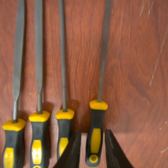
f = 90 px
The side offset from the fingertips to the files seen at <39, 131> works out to 5.3 centimeters left.
